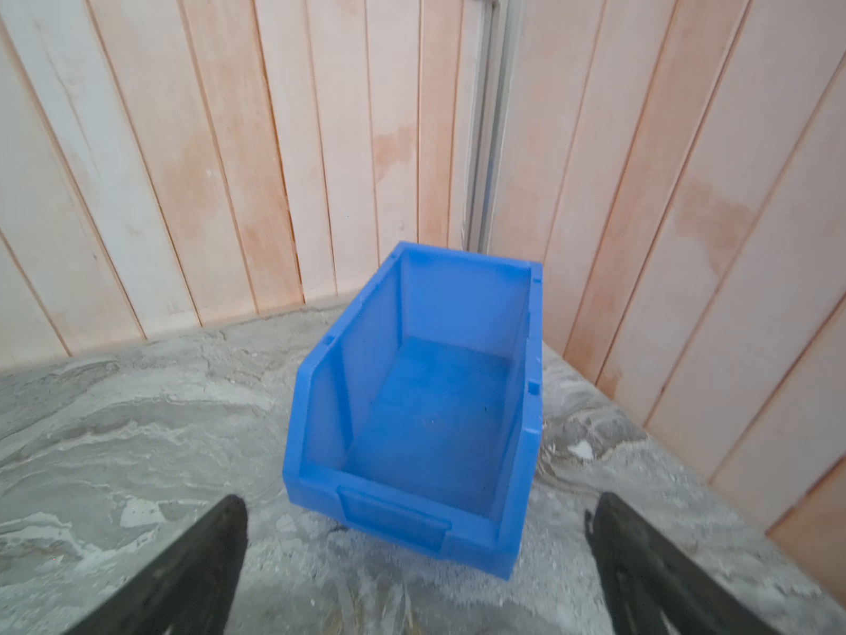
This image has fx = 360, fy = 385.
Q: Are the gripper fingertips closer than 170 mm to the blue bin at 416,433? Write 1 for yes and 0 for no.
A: 0
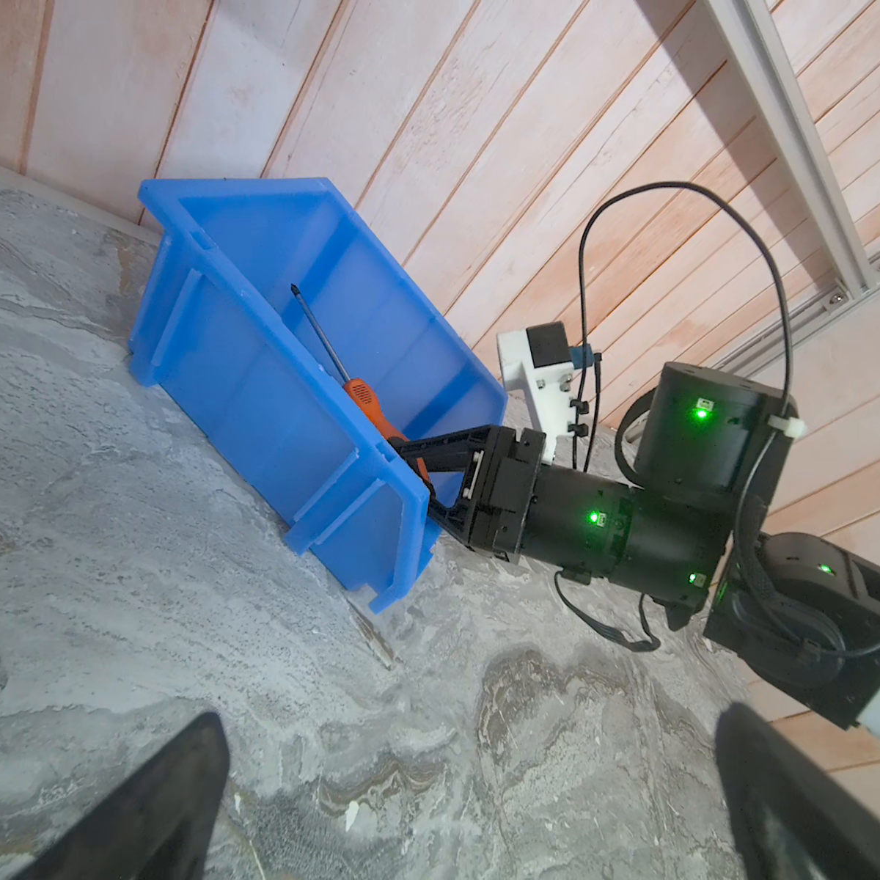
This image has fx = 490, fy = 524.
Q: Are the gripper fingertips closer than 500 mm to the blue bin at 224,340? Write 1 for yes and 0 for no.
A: 1
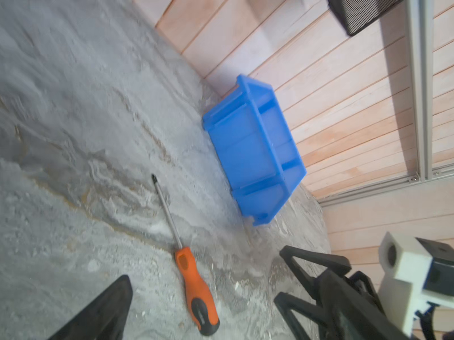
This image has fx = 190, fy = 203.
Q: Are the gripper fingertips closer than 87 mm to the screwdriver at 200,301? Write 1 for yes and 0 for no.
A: 0
